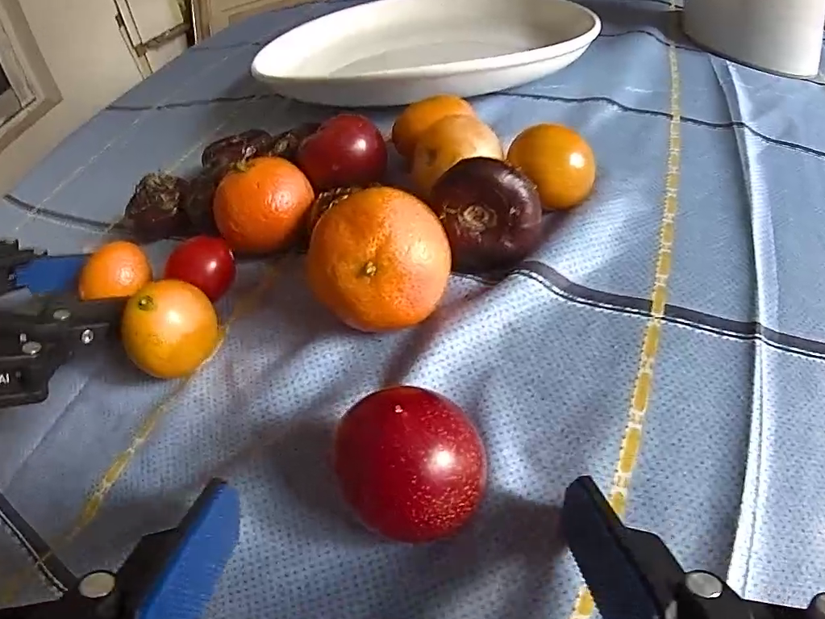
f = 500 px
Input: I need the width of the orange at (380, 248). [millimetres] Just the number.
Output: 46
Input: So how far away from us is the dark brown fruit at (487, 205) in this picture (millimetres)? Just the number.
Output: 165
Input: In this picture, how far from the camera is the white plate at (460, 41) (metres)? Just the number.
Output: 0.345
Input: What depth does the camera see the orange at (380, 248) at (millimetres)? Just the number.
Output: 145
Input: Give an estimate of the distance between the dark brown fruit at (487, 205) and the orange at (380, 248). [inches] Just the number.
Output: 1.8
